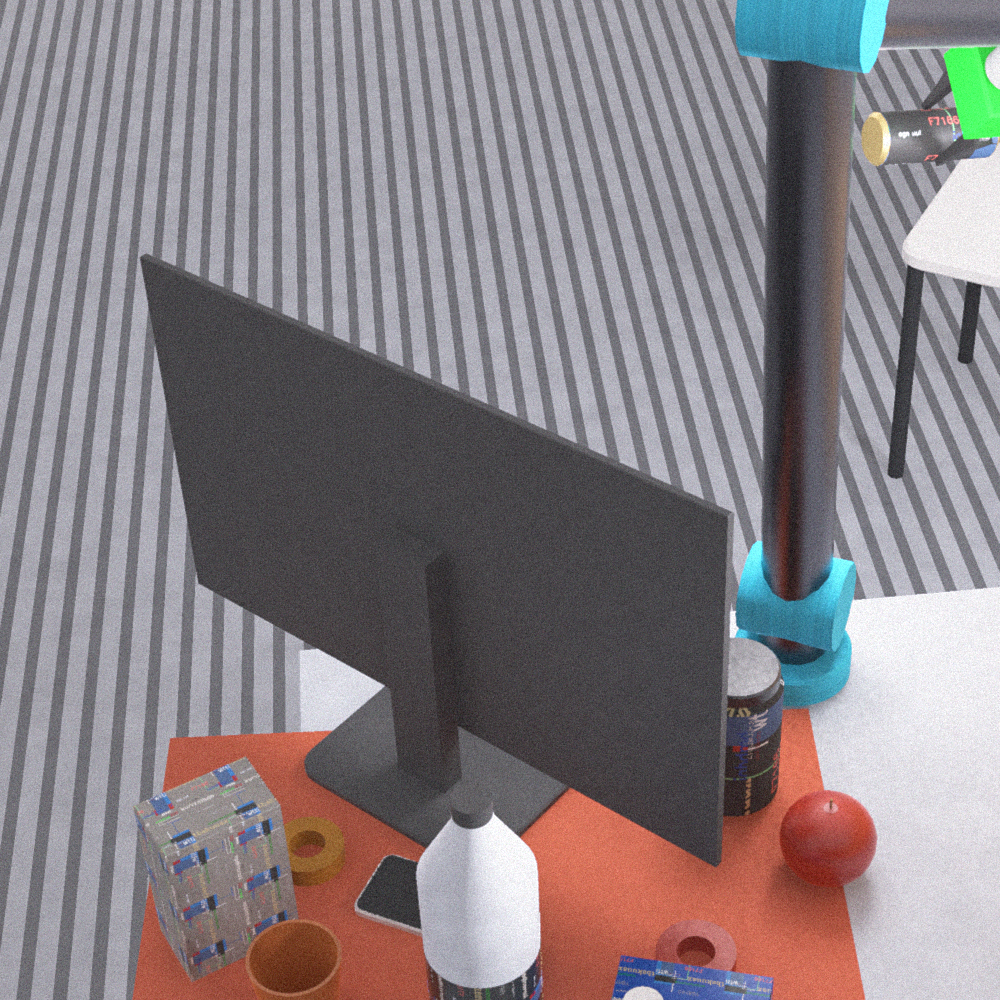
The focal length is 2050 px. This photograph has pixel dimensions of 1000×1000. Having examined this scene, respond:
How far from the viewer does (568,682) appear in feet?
5.537

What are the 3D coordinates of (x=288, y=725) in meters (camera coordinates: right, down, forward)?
(-0.326, 0.347, 3.165)

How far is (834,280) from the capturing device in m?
1.630

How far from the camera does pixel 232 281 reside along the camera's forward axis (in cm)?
415.7

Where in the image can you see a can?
(914, 136)

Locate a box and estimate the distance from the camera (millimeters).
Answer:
[216,865], 1653 millimeters

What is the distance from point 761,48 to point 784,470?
420 mm

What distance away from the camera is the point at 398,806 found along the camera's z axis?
184.6 cm

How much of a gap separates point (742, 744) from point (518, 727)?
7.61 inches

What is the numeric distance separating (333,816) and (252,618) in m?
1.531

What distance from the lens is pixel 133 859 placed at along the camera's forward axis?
116.77 inches

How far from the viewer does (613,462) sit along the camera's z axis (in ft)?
4.960

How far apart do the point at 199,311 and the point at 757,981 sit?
719 mm

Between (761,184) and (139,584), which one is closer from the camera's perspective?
(139,584)

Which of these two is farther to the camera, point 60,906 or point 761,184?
point 761,184

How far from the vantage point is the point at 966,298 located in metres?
3.744

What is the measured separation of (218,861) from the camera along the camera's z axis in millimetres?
1652

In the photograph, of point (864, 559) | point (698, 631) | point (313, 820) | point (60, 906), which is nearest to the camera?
point (698, 631)

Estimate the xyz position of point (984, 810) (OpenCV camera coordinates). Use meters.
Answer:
(0.431, 0.276, 1.827)
